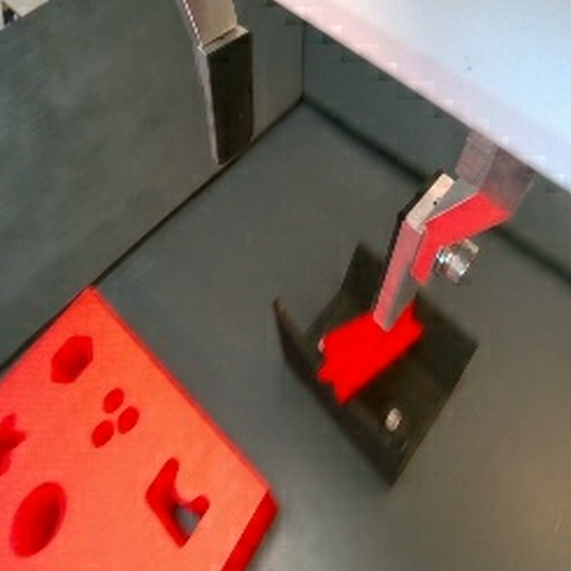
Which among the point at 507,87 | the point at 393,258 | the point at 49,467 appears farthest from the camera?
the point at 49,467

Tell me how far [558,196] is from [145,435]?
1.285ft

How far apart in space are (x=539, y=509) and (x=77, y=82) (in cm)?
51.7

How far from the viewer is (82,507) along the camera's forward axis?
0.827 feet

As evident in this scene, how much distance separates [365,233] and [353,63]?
0.177 meters

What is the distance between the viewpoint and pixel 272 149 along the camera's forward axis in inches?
18.71

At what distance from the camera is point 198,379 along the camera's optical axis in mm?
342

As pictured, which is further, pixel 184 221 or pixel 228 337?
pixel 184 221

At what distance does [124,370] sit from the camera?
0.978ft

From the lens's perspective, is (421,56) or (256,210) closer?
(421,56)

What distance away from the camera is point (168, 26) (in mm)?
426

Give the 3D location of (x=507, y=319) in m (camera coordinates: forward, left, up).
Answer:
(0.329, -0.200, -0.023)

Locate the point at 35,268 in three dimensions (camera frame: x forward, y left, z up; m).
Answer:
(0.381, 0.267, 0.014)

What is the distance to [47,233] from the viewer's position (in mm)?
384

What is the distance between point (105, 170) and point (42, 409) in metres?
0.208

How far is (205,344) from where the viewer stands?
358 millimetres

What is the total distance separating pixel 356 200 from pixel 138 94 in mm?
268

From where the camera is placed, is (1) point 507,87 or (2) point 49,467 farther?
(2) point 49,467

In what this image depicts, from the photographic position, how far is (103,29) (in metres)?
0.399

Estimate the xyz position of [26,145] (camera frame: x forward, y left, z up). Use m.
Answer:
(0.374, 0.272, 0.111)

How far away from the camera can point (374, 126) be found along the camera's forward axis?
44.1 cm

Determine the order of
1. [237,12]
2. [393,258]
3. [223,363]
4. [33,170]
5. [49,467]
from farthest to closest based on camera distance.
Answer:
[237,12]
[33,170]
[223,363]
[49,467]
[393,258]

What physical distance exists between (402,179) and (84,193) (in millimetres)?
360
